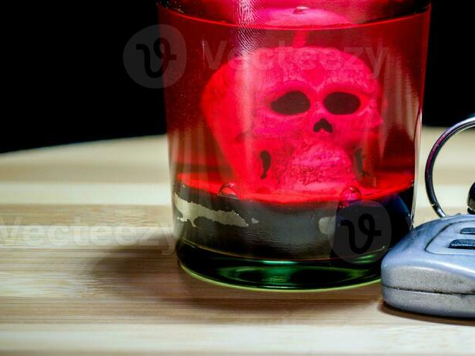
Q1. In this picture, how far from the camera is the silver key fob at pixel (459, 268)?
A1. The camera is 46 centimeters from the silver key fob at pixel (459, 268).

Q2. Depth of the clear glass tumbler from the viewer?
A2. 47 centimeters, roughly.

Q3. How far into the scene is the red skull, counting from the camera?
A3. Close to 47 centimeters.

